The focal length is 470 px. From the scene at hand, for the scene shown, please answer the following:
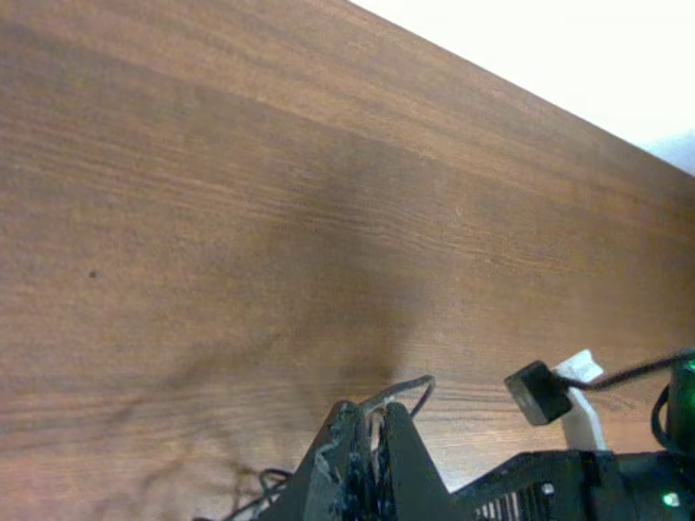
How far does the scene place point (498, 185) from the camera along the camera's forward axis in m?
0.557

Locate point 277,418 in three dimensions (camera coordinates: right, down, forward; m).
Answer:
(-0.055, 0.125, 0.374)

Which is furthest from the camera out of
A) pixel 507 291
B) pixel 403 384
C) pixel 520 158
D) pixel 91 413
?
pixel 520 158

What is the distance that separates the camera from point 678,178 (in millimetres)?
823

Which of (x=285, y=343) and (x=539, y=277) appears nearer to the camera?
(x=285, y=343)

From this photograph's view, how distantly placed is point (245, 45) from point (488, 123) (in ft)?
0.994

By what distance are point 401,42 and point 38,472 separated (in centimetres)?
49.4

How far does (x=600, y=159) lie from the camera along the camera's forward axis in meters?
0.689

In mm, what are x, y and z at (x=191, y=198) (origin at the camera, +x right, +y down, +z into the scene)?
(-119, -47, 371)

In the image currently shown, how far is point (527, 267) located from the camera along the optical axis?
55.9 cm

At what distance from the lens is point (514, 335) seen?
0.528 m

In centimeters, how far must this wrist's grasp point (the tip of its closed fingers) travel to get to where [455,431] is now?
40.4

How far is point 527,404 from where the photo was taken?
0.344 m

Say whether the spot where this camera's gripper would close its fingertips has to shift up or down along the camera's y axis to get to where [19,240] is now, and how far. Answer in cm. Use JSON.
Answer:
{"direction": "up", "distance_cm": 4.6}

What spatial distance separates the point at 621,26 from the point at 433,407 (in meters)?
0.459

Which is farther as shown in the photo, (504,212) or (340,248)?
(504,212)

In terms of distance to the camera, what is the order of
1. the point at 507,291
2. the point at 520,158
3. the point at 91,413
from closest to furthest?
the point at 91,413 < the point at 507,291 < the point at 520,158

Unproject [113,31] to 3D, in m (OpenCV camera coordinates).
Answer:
(-0.174, -0.172, 0.362)

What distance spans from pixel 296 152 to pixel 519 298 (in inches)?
12.16

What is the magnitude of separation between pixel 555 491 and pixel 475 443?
191 millimetres

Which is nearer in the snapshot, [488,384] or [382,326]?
[382,326]

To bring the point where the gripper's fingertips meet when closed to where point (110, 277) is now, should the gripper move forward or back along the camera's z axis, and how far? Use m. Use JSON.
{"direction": "forward", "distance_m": 0.239}

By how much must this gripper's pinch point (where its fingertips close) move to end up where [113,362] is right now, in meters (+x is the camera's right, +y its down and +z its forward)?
(-0.162, 0.035, 0.231)

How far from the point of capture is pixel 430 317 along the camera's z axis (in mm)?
471

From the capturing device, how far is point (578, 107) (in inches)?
25.95

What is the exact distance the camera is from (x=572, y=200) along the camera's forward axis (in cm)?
63.2

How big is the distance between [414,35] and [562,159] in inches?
10.79
